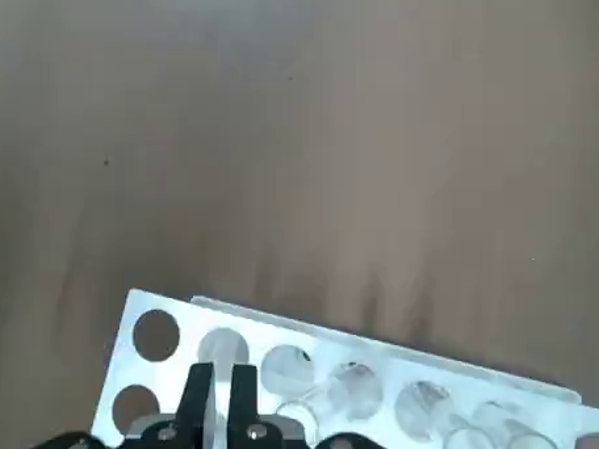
The spot at pixel (552, 215) appears at a camera distance of 30.2 centimetres.
The spot at pixel (537, 415) appears at a camera distance of 19.8 centimetres.
The spot at pixel (537, 196) appears at a camera distance of 30.4 centimetres.
The spot at pixel (449, 297) appears at a camera distance of 30.0 centimetres.
The spot at pixel (117, 264) appears at a camera distance of 32.6 centimetres.
